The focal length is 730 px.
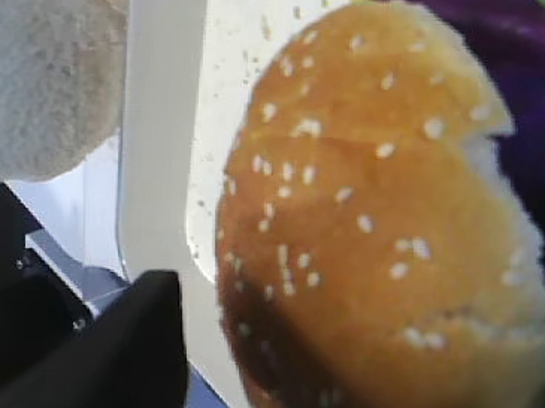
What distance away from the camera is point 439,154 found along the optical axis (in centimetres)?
8.6

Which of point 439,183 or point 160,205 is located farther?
point 160,205

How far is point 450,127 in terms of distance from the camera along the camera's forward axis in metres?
0.086

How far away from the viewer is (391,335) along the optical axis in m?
0.087

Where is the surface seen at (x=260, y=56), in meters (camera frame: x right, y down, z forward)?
(-0.004, -0.046, 0.226)

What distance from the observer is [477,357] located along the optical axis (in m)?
0.082

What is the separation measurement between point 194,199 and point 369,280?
0.197 m

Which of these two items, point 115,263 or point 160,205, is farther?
point 115,263

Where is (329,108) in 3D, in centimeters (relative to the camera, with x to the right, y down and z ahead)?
(0.7, -1.3, 9.6)

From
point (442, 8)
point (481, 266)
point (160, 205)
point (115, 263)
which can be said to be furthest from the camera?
point (115, 263)

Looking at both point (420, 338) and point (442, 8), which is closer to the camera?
point (420, 338)

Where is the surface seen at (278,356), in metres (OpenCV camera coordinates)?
(0.001, 0.021, 0.104)

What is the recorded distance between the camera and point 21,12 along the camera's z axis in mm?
247

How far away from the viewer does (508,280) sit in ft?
0.269

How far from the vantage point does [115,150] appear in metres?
0.325

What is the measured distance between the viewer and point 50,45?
0.259 metres

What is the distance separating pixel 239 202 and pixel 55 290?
40.5 centimetres

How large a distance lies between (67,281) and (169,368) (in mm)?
409

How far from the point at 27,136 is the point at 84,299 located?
0.212 meters

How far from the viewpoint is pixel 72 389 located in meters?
0.086

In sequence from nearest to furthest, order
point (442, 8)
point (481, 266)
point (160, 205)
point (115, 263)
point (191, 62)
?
1. point (481, 266)
2. point (442, 8)
3. point (191, 62)
4. point (160, 205)
5. point (115, 263)

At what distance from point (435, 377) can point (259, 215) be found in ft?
0.109
